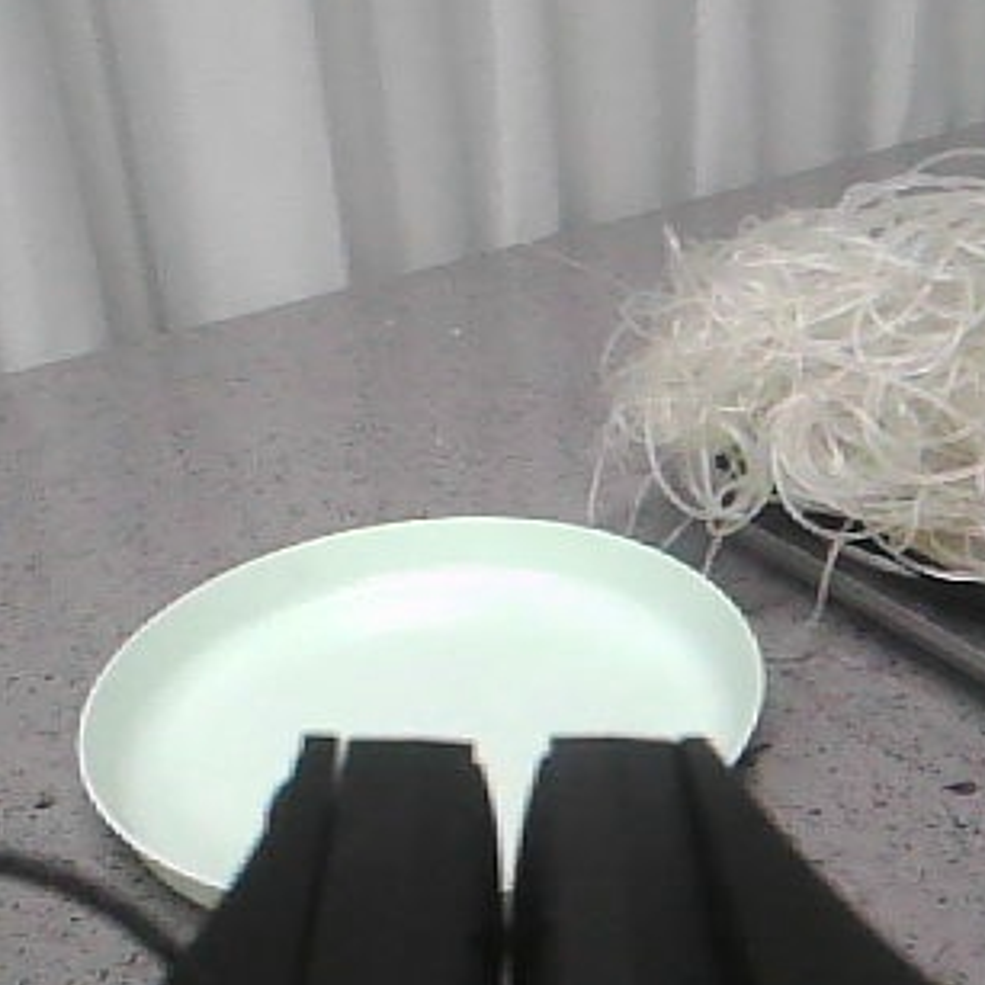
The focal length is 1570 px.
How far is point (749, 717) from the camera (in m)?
0.407
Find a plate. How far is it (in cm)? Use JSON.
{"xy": [502, 633], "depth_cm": 48.2}
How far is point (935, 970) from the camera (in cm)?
34.6
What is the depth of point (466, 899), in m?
0.095
